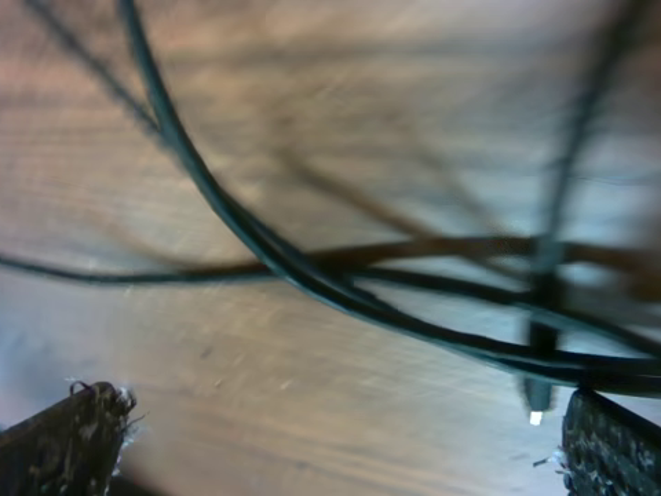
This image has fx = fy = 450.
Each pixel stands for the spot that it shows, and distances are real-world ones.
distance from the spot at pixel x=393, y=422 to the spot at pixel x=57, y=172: 6.0 in
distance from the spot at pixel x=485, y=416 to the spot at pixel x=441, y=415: 0.6 in
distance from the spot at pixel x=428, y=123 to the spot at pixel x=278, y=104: 1.4 in
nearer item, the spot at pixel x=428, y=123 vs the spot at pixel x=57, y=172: the spot at pixel x=428, y=123
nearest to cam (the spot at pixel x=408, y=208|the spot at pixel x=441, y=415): the spot at pixel x=408, y=208
